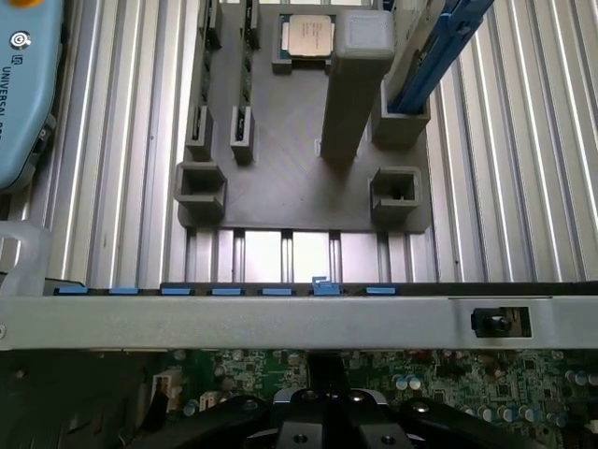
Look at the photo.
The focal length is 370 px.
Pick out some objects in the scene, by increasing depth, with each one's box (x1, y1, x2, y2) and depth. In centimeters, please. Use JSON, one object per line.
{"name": "silver metal bar", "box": [0, 296, 598, 350], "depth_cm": 12.1}
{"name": "translucent plastic part", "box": [0, 222, 51, 297], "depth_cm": 15.5}
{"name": "blue plastic part", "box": [312, 277, 341, 296], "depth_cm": 15.6}
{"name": "gray rectangular post", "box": [320, 10, 394, 161], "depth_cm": 17.8}
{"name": "blue plastic part", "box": [389, 0, 493, 115], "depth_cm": 19.3}
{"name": "green circuit board", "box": [167, 350, 598, 448], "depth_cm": 25.6}
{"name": "blue plastic part", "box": [0, 0, 64, 191], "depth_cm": 29.5}
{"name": "cpu processor chip", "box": [283, 14, 334, 58], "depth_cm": 32.4}

